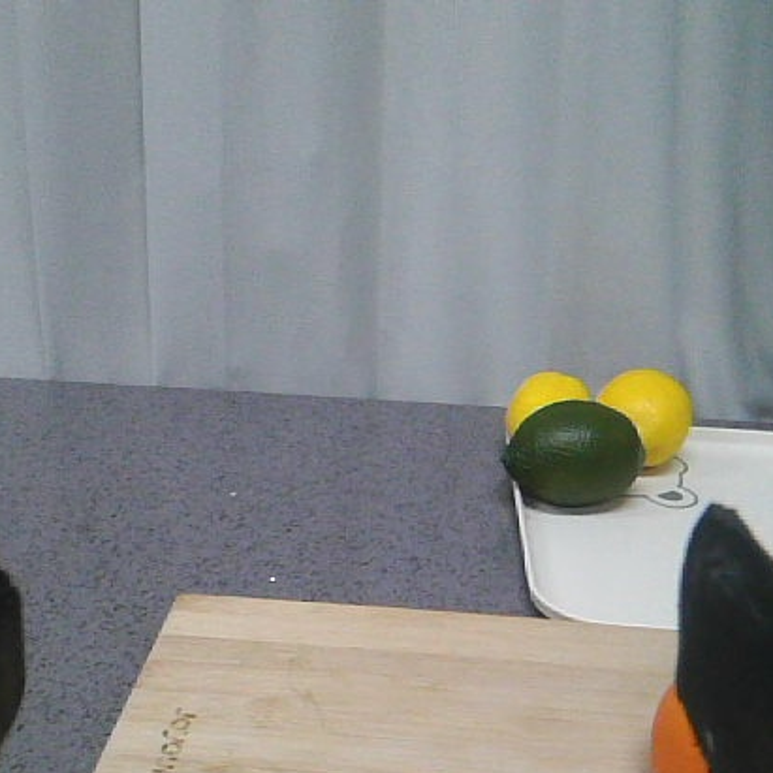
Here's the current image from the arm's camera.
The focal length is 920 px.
A grasp on the dark green lime located at (574, 456) requires a jaw opening of about 3 inches.
Between the light wooden cutting board located at (307, 751) and the dark green lime located at (574, 456), the lens is nearest to the light wooden cutting board.
